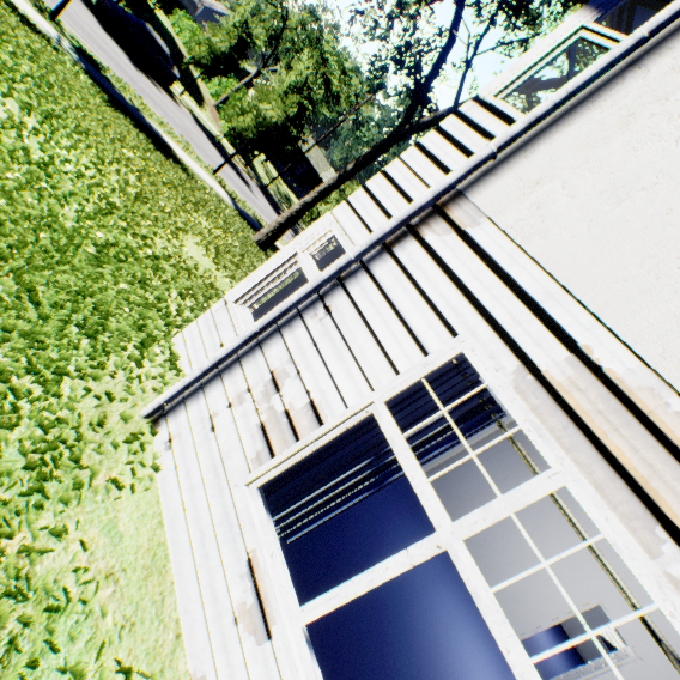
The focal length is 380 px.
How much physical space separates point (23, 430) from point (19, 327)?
894mm

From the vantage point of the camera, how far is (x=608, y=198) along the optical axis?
2508mm

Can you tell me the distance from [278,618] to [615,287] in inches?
116

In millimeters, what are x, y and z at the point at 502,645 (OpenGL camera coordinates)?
(829, -1568, -2050)

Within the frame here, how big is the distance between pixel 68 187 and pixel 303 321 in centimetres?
474

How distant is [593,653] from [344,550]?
1812cm

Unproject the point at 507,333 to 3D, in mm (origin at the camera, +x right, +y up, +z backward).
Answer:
(1069, 47, -2506)

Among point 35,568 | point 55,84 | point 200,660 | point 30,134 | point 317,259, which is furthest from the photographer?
point 55,84

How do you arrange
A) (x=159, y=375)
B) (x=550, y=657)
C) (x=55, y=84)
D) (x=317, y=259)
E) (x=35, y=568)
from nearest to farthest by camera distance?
(x=35, y=568) < (x=159, y=375) < (x=317, y=259) < (x=55, y=84) < (x=550, y=657)

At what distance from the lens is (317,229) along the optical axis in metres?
4.28

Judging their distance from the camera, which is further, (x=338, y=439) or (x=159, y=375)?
(x=159, y=375)

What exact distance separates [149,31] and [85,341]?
1016 inches

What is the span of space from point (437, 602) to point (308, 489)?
19.0 ft

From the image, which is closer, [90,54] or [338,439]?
[338,439]

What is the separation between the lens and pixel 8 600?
2000 mm

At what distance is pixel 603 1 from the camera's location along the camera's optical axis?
363 cm

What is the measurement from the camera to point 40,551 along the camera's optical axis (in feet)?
7.25

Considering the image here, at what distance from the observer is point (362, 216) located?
13.4 feet

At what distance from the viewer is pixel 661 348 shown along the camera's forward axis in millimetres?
2134

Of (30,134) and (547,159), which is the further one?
(30,134)

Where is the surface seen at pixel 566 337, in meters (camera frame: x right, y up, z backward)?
(1.35, 0.02, -2.35)

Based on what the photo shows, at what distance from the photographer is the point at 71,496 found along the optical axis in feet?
8.09

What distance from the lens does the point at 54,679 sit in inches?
79.1
